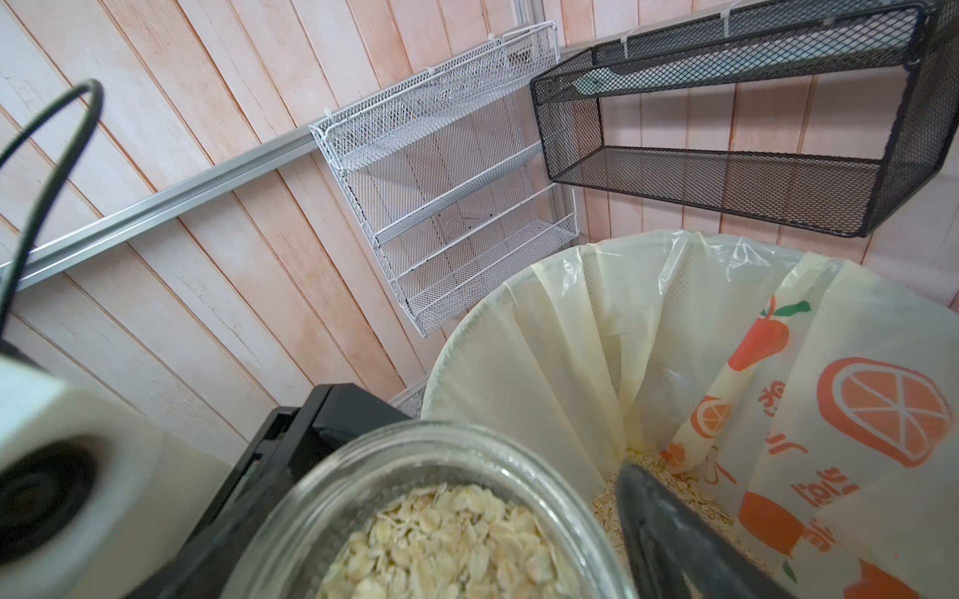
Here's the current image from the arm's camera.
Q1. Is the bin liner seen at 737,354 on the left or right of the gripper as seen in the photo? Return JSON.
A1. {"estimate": "right"}

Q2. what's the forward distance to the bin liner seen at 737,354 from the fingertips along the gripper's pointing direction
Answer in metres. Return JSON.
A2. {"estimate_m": 0.138}

